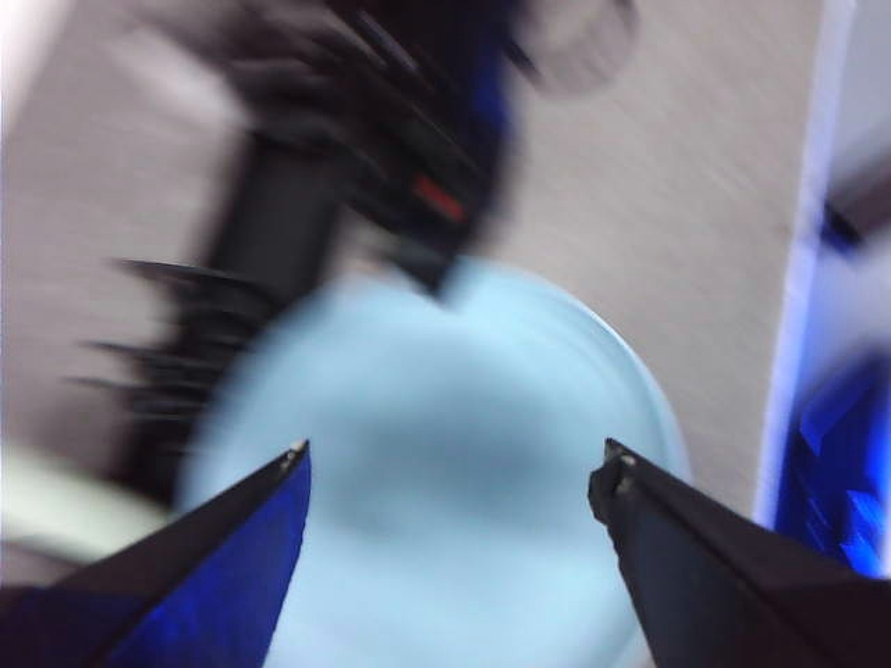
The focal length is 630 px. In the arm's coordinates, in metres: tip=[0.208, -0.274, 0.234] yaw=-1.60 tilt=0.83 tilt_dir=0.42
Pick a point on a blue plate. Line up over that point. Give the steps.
Blue plate: at (455, 418)
Going straight down, the gripper lands at: (642, 530)
Offset right in the image: about -0.084 m
Offset up in the image: about 0.057 m
Image right, in the arm's axes = (cos(yaw), sin(yaw)) = (cos(-1.60), sin(-1.60)) = (-0.029, -1.000)
Image up, in the arm's axes = (-sin(yaw), cos(yaw)) = (1.000, -0.029)
Move = offset right * image right + offset up * image up = -0.084 * (-0.029, -1.000) + 0.057 * (1.000, -0.029) = (0.059, 0.082) m
Goal = tip + move = (0.208, -0.274) + (0.059, 0.082) = (0.267, -0.192) m
Length of the move = sqrt(0.059^2 + 0.082^2) = 0.101 m
Lined up before the move (within 0.02 m)? 0.101 >= 0.02, so no
